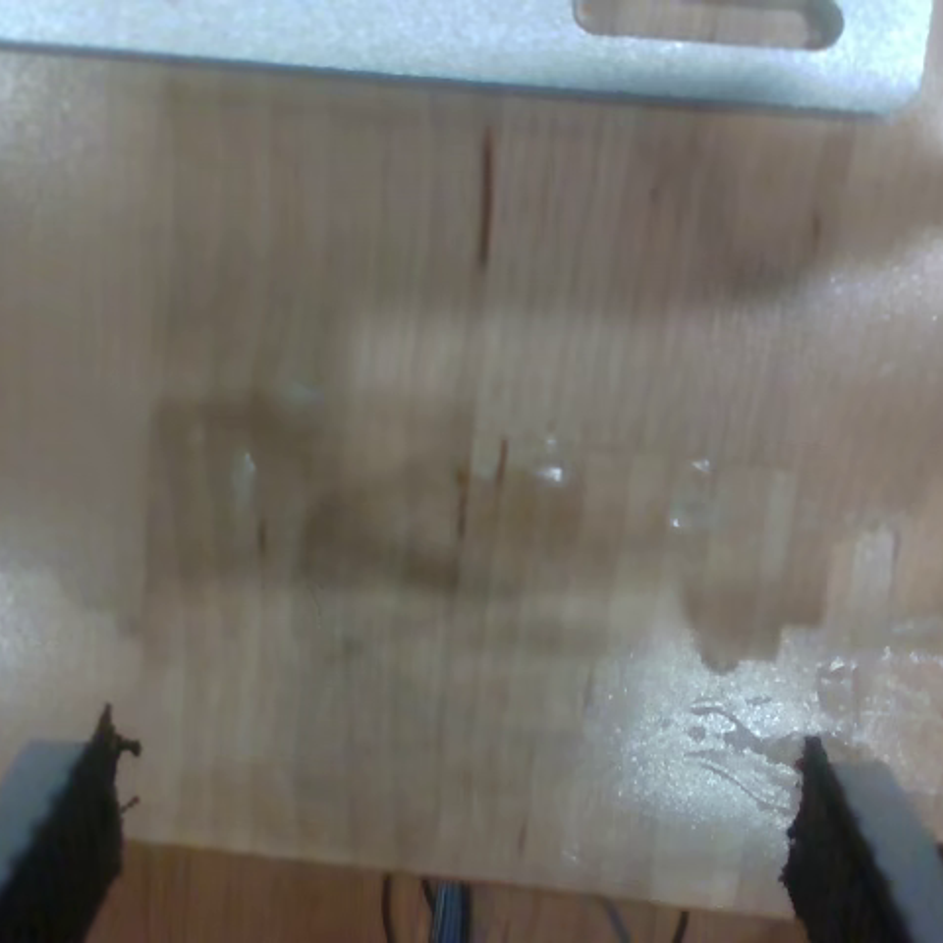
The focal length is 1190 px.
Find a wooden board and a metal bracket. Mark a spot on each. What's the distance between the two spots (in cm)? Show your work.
Wooden board: pixel (474, 466), depth ≈ 16.7 cm
Metal bracket: pixel (517, 44), depth ≈ 15.1 cm
Offset across the image ≈ 5.3 cm
Depth offset = 16.7 - 15.1 = 1.6 cm
Distance = √(offset across the image² + depth offset²) = √(5.3² + 1.6²) = 5.5 cm
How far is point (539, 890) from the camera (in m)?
0.185
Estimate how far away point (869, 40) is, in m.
0.148
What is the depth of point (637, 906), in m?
0.185
